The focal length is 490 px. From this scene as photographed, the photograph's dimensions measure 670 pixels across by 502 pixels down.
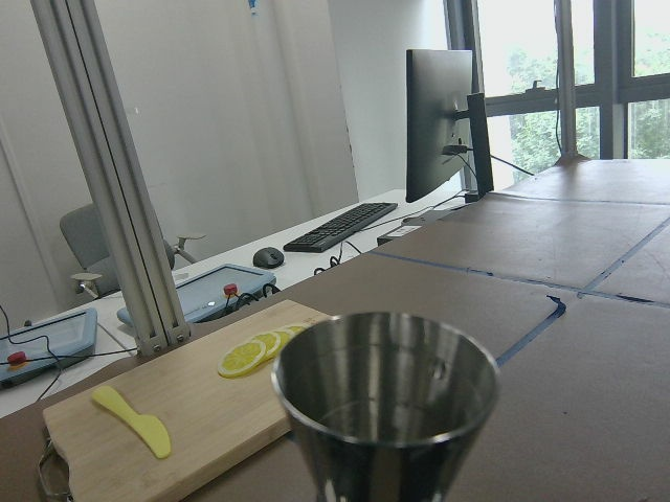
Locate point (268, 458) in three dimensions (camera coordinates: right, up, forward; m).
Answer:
(-0.058, -0.178, 0.423)

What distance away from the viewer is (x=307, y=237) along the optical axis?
55.65 inches

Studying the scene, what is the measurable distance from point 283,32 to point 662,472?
8.530 feet

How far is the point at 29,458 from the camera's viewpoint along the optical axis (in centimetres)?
48.1

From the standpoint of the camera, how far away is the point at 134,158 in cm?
60.1

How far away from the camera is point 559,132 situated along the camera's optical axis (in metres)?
1.334

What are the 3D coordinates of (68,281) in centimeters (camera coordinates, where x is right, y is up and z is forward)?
(-127.4, -13.4, 232.0)

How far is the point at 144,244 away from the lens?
62.1 centimetres

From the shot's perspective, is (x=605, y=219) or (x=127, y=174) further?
(x=605, y=219)

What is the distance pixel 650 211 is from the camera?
854 mm

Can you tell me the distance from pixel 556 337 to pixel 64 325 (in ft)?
3.141

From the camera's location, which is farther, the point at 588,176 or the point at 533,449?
the point at 588,176

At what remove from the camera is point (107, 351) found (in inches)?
37.13

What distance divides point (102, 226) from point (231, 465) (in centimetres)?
34.3

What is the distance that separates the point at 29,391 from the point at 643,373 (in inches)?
35.81

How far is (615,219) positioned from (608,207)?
3.15 inches

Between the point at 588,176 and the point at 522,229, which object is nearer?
the point at 522,229

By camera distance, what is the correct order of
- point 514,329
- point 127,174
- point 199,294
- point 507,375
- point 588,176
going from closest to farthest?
point 507,375 < point 514,329 < point 127,174 < point 199,294 < point 588,176

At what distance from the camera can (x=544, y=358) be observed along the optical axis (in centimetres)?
49.1

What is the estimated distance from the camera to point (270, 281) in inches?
42.68

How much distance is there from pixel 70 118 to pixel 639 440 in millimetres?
638

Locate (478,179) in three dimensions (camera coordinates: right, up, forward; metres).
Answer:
(0.368, 0.191, 1.250)

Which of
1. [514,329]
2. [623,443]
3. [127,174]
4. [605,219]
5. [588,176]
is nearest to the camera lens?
[623,443]
